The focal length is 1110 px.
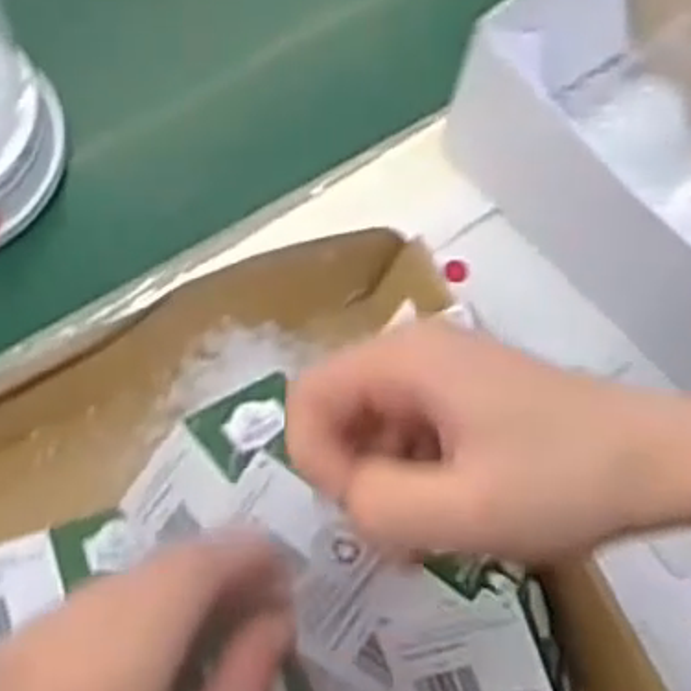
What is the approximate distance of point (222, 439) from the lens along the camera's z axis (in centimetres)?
50.3

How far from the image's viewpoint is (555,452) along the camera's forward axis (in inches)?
12.88

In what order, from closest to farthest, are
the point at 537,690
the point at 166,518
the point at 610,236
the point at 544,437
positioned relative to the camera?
1. the point at 544,437
2. the point at 537,690
3. the point at 166,518
4. the point at 610,236

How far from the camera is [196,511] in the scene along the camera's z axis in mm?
508

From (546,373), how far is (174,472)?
236 mm

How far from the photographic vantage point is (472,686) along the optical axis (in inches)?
18.41

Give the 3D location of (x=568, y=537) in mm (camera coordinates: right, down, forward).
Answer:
(65, 56, 328)

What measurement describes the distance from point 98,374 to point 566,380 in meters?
0.30

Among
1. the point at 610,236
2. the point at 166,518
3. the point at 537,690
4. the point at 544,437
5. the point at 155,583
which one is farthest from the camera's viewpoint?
the point at 610,236

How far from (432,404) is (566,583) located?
0.20 metres

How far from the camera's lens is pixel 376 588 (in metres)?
0.48

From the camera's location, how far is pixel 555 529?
1.075 feet

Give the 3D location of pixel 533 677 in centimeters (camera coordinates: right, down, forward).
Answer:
(7.8, 13.8, 46.2)

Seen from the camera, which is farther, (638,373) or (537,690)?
(638,373)

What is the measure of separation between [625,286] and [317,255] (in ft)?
0.53

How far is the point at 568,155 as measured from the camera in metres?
0.57

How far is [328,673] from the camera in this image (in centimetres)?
49.1

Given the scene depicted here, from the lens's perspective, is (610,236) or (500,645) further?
(610,236)

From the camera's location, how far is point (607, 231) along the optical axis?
1.897 ft

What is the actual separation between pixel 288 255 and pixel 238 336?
0.159 feet

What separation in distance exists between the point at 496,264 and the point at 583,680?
0.24 metres

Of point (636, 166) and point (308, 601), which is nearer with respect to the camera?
point (308, 601)

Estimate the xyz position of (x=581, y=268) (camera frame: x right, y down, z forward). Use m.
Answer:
(0.125, -0.041, 0.609)
